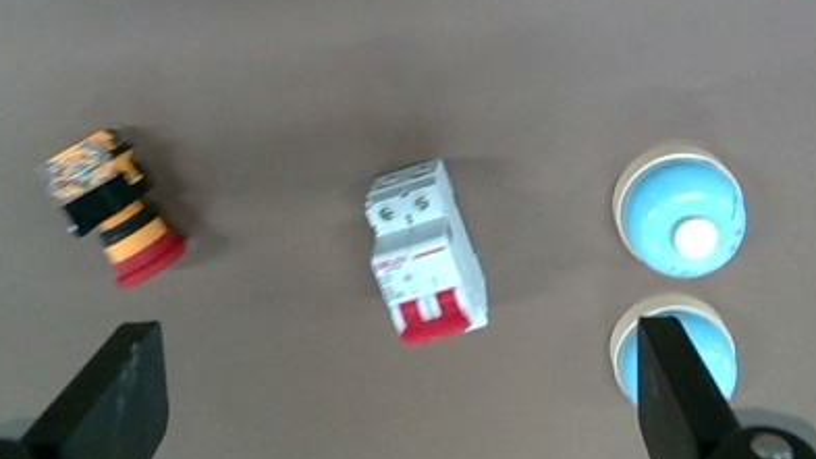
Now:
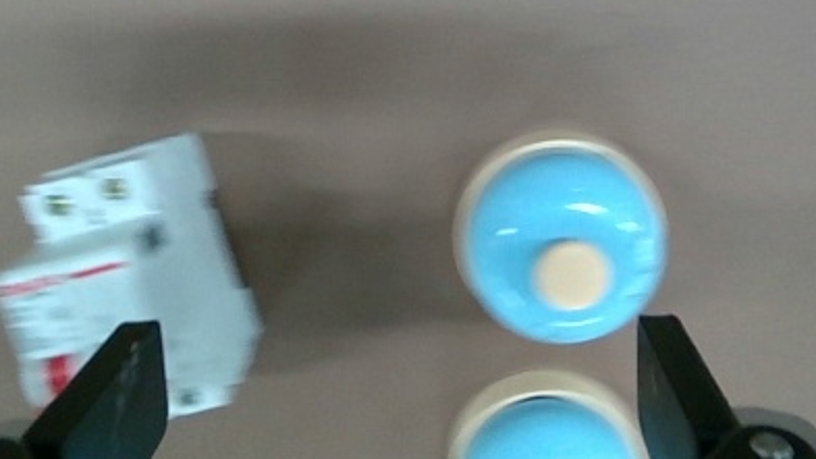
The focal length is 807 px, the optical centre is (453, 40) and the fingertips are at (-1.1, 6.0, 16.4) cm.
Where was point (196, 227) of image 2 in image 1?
[456, 218]
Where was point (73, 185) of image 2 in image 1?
[396, 201]
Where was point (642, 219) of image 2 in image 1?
[736, 203]
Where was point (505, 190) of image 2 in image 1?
[650, 187]
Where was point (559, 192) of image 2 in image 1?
[685, 188]
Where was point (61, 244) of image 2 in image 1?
[392, 236]
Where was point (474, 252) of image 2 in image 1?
[631, 225]
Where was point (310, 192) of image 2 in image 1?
[515, 190]
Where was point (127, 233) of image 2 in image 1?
[441, 230]
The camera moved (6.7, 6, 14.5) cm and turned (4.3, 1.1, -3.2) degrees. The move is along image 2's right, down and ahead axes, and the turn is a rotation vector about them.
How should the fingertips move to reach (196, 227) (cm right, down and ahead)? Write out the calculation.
Same point in image 1: (456, 218)
Lens distortion: small
Corrected for the turn = (456, 218) rotated by (-4.3, -1.1, 3.2) degrees = (429, 282)
Disparity in x = 429 − 196 = 233 px
Pixels from centre = 429 − 453 = -24 px
Depth = (focal length × move right − pixels from centre × move ahead) ÷ disparity = (807 × 6.7 − (-24) × 14.5) ÷ 233 = (5406.9 − (-348)) ÷ 233 = 5754.9 ÷ 233 = 24.7 cm
Right of the camera = (x − centre x) × depth ÷ focal length = (196 − 453) × 24.7 ÷ 807 = -7.9 cm
Down from the camera = (y − centre y) × depth ÷ focal length = (227 − 40) × 24.7 ÷ 807 = 5.7 cm
Offset = (right, down, depth) − fingertips = (-7.9, 5.7, 24.7) − (-1.1, 6.0, 16.4) = (-6.8, -0.3, 8.3) cm
Is that point where the fingertips would close? no
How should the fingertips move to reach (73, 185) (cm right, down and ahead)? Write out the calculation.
Same point in image 1: (396, 201)
Lens distortion: small
Corrected for the turn = (396, 201) rotated by (-4.3, -1.1, 3.2) degrees = (368, 261)
Disparity in x = 368 − 73 = 295 px
Pixels from centre = 368 − 453 = -85 px
Depth = (focal length × move right − pixels from centre × move ahead) ÷ disparity = (807 × 6.7 − (-85) × 14.5) ÷ 295 = (5406.9 − (-1232.5)) ÷ 295 = 6639.4 ÷ 295 = 22.5 cm
Right of the camera = (x − centre x) × depth ÷ focal length = (73 − 453) × 22.5 ÷ 807 = -10.6 cm
Down from the camera = (y − centre y) × depth ÷ focal length = (185 − 40) × 22.5 ÷ 807 = 4.0 cm
Offset = (right, down, depth) − fingertips = (-10.6, 4.0, 22.5) − (-1.1, 6.0, 16.4) = (-9.5, -2.0, 6.1) cm
Is that point where the fingertips would close? no
